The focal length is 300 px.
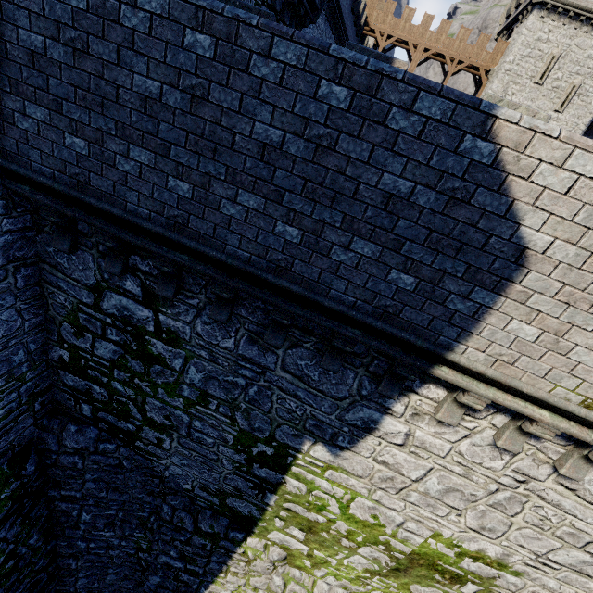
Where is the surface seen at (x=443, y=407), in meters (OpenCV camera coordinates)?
(2.29, 1.73, 4.62)

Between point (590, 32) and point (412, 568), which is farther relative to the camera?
point (590, 32)

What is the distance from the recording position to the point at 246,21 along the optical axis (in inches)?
114

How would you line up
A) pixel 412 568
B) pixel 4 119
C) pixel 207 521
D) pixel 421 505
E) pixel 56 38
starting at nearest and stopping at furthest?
pixel 56 38, pixel 4 119, pixel 421 505, pixel 412 568, pixel 207 521

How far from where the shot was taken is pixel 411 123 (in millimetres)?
2912

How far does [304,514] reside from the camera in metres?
6.96

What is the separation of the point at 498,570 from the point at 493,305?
646cm

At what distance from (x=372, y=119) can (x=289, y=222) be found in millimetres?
1374

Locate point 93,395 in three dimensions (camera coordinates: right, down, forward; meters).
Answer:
(-4.81, 2.33, 7.01)

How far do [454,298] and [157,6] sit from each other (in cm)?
447

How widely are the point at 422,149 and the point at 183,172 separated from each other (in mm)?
2759

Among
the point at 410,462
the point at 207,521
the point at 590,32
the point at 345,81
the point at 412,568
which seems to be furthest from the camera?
the point at 590,32

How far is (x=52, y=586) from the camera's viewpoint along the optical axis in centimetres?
872

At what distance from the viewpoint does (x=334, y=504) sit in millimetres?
6527

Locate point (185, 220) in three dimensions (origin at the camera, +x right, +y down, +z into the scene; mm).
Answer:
(-1473, -1017, 3945)

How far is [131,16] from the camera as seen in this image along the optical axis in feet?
10.2

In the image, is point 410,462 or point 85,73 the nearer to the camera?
point 85,73

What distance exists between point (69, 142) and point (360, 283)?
422 cm

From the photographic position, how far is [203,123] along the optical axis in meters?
3.38

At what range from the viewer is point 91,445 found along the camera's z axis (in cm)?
747

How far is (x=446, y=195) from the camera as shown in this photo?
3.10 meters

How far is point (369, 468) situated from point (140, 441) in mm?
5519

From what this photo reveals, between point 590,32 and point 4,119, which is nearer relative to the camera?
point 4,119
